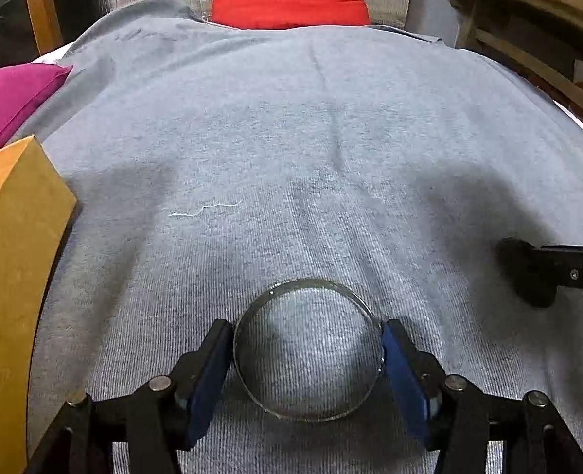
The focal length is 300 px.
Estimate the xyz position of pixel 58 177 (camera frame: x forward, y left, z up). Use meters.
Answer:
(0.147, 0.151, 0.040)

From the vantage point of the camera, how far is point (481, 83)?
1.044 ft

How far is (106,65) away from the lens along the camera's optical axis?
35.1 cm

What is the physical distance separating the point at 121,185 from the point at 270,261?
5.20 inches

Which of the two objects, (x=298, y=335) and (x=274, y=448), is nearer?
(x=274, y=448)

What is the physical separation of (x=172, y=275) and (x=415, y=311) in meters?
0.117

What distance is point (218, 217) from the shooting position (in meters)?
0.163

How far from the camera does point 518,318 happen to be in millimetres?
114

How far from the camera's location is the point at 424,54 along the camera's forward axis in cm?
38.6

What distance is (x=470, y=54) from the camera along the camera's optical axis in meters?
0.421

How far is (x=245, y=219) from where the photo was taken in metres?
0.160

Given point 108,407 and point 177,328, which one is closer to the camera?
point 108,407

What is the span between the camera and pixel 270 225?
0.512 ft

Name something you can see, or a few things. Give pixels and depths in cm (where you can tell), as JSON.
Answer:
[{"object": "grey cloth", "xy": [305, 133], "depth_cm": 20.7}, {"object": "orange box", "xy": [9, 304]}, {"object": "silver bangle", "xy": [309, 410]}, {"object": "wooden cabinet", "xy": [9, 11]}]

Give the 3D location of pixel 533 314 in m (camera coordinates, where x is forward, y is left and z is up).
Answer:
(0.115, -0.127, -0.040)

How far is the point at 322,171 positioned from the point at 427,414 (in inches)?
5.80

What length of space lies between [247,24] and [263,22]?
0.125ft

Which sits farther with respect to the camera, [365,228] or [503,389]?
[365,228]
